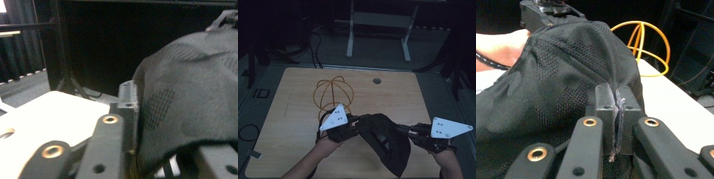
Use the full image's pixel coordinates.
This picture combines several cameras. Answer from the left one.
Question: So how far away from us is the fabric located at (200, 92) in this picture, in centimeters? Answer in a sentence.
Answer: The distance between the lens and the fabric located at (200, 92) is 6.6 cm.

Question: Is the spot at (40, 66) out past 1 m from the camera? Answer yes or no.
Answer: yes

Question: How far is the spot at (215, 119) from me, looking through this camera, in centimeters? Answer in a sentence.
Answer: The spot at (215, 119) appears at a camera distance of 6.0 cm.

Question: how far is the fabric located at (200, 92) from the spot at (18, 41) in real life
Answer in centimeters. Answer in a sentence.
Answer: The fabric located at (200, 92) lies at a distance from the spot at (18, 41) of about 246.5 cm.

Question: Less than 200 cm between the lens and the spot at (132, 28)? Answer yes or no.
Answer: yes

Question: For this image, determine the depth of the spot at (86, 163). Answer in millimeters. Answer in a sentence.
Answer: Along the camera's viewing axis, the spot at (86, 163) is 53 mm out.

